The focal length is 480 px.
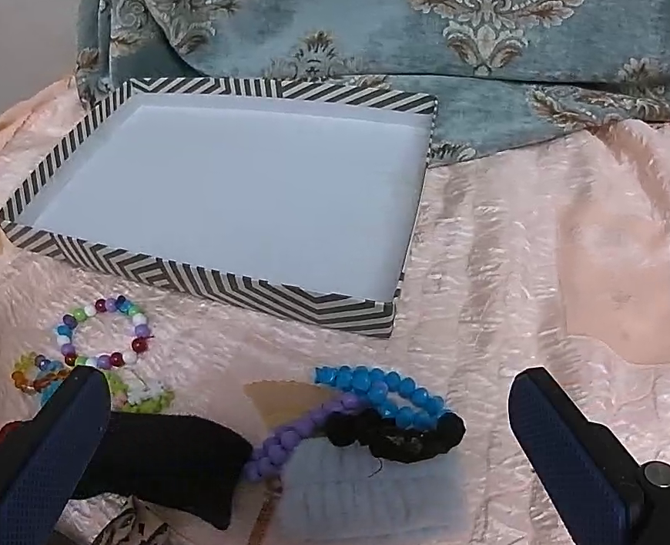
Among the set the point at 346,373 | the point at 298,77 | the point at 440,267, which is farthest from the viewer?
the point at 298,77

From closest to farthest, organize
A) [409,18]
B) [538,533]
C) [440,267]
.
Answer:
1. [538,533]
2. [440,267]
3. [409,18]

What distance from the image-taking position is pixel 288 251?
32.7 centimetres

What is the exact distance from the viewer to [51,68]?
0.569 m

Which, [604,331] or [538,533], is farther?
[604,331]

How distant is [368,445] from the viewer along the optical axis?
0.626 feet

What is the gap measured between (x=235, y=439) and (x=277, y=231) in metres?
0.164

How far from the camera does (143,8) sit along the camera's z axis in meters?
0.426

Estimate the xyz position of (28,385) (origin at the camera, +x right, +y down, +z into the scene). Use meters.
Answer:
(-0.201, 0.079, 0.262)

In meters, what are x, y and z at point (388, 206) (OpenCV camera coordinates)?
(0.040, -0.048, 0.349)

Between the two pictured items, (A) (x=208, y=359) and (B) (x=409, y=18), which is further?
(B) (x=409, y=18)

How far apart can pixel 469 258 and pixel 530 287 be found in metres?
0.046

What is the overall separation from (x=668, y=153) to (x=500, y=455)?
29.6cm

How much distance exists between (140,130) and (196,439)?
35.0 centimetres

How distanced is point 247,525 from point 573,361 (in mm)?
196

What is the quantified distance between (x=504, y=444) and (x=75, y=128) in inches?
17.44

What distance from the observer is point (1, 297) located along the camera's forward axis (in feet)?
0.972

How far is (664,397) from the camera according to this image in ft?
0.726

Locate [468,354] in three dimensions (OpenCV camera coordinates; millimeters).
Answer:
(78, 48, 266)

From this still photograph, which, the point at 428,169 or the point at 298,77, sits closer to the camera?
the point at 428,169

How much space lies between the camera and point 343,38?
1.405 feet

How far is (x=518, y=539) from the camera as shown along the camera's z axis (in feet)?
0.610

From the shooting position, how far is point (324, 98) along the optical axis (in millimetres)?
416
